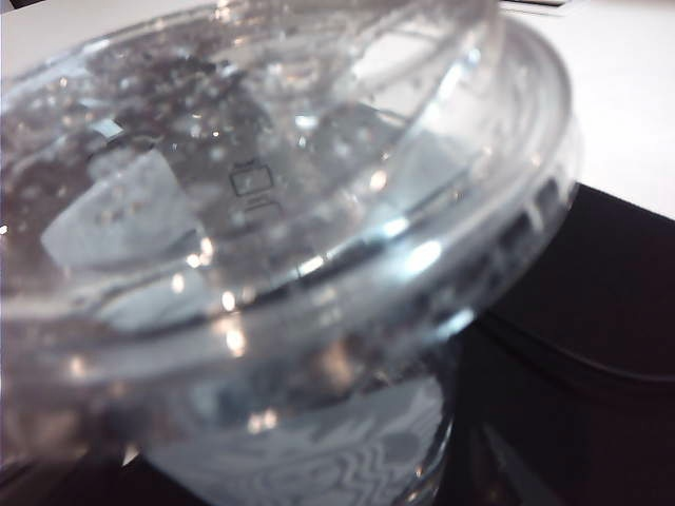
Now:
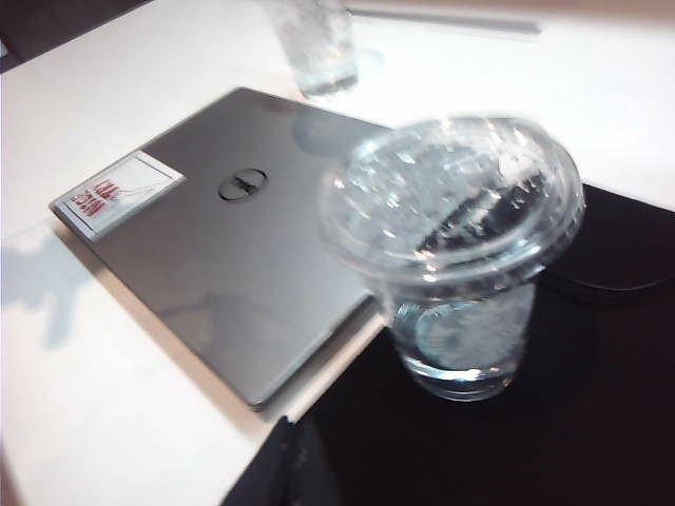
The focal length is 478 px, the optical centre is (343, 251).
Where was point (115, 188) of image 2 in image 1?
out of view
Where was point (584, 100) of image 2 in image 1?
[608, 84]
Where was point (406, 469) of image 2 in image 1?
out of view
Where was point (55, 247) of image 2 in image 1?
out of view
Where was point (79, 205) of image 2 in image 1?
out of view
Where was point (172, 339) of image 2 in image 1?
out of view
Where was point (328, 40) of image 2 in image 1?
out of view
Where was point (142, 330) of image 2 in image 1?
out of view
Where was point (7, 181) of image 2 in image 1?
out of view
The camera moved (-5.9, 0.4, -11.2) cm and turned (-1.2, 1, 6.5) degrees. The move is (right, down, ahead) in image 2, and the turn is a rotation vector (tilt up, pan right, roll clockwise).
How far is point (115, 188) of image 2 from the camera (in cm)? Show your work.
In image 1: out of view, so can't triangulate
Estimated depth ≈ 43.0 cm
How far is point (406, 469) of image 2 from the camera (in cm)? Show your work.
In image 1: out of view, so can't triangulate
Estimated depth ≈ 21.3 cm
